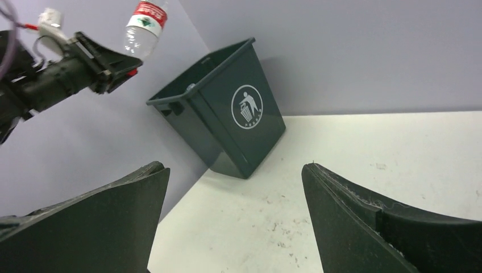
is the bin over 690 millimeters wide
no

Would you say the bottle or the bin is farther from the camera? Use a full sentence.
Of the bottle and the bin, the one sitting further away is the bin.

